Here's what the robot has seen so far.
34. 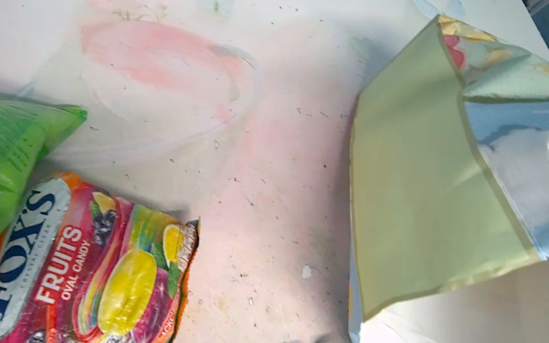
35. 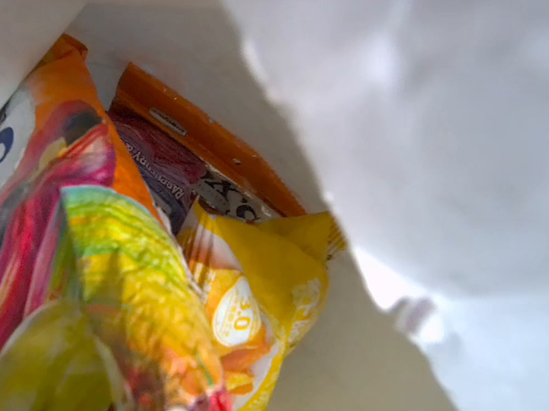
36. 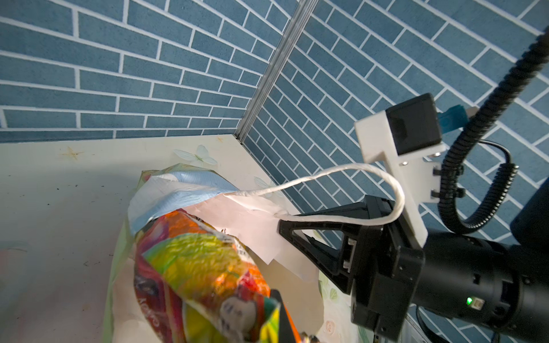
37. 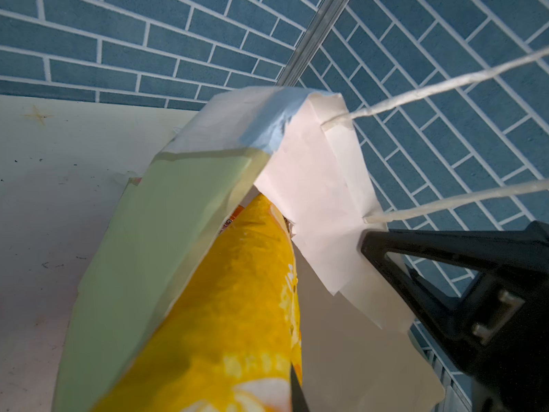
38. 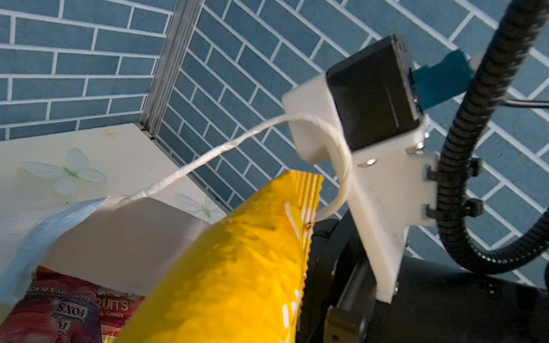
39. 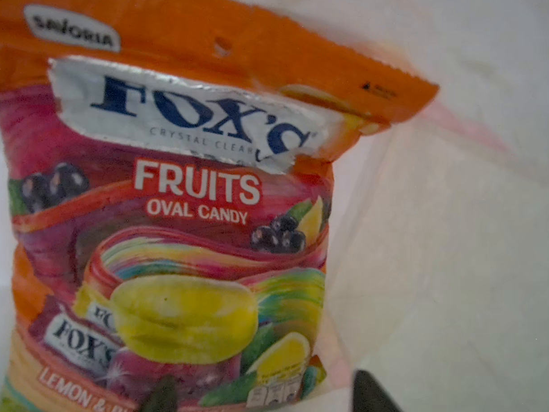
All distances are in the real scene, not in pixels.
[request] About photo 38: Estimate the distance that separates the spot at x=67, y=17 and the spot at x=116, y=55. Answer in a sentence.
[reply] The distance from the spot at x=67, y=17 to the spot at x=116, y=55 is 11.1 centimetres.
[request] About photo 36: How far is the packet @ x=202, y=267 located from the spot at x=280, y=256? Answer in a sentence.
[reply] Measured in 3D, the distance from the packet @ x=202, y=267 to the spot at x=280, y=256 is 11.4 centimetres.
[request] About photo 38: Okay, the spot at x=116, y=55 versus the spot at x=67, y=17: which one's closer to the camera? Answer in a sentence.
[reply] Weighing the spot at x=116, y=55 against the spot at x=67, y=17 for camera distance, the nearer is the spot at x=67, y=17.
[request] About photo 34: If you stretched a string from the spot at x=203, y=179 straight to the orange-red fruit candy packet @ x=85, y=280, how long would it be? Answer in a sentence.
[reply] Going straight from the spot at x=203, y=179 to the orange-red fruit candy packet @ x=85, y=280 covers 13.8 centimetres.
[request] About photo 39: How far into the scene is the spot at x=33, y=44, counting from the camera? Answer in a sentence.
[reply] From where the picture was taken, the spot at x=33, y=44 is about 7.7 centimetres away.
